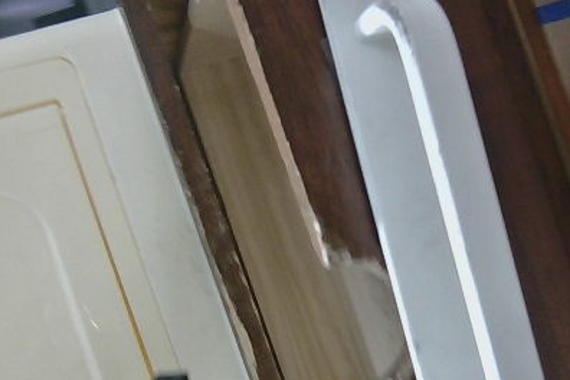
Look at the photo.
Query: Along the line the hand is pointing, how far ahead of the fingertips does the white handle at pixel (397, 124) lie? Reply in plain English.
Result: Close to 0.014 metres.
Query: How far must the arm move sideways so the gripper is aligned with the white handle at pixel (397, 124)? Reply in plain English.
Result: 0.001 metres to the right, roughly.
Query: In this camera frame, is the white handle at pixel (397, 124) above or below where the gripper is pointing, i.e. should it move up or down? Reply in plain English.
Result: Needs to go up.
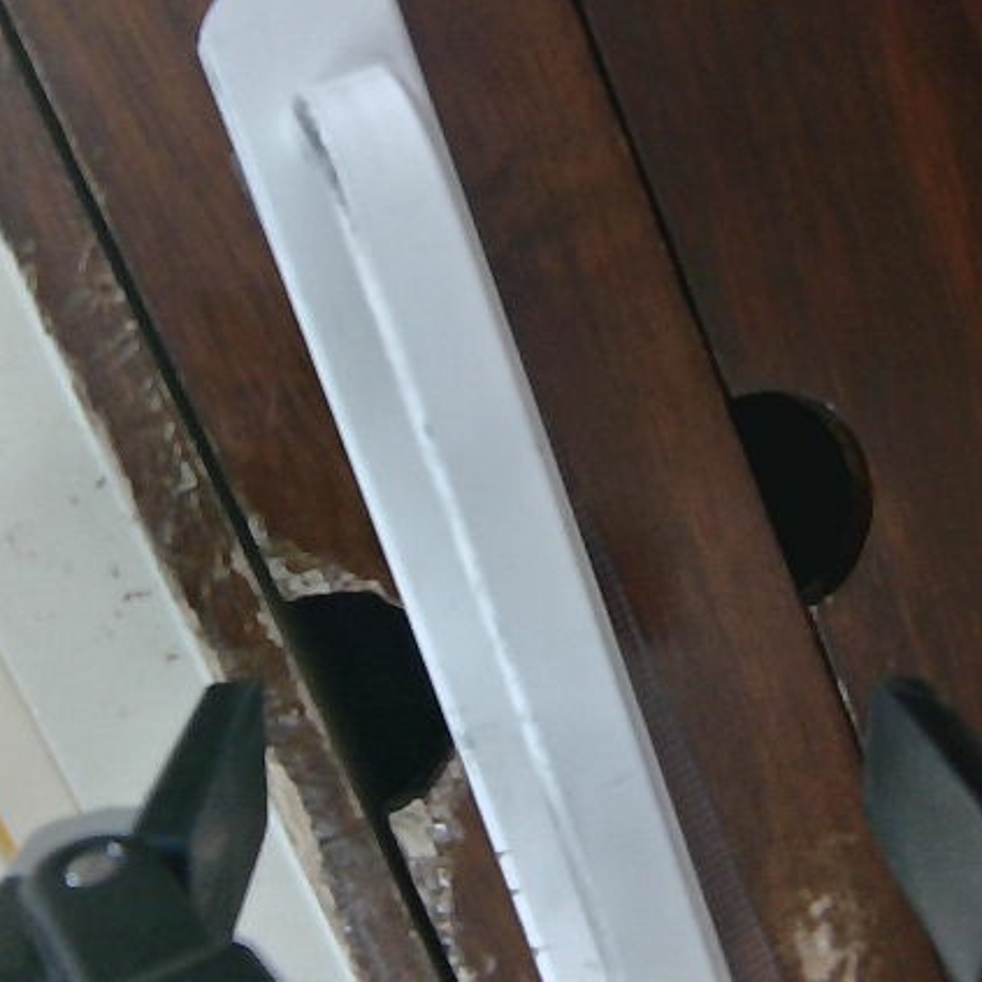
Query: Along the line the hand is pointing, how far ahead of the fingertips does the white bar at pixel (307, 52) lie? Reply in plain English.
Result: Close to 0.014 metres.
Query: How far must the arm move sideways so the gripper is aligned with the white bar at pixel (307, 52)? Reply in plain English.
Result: 0.037 metres to the left, roughly.
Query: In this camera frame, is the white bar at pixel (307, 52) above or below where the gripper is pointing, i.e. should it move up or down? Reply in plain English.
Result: Needs to go up.
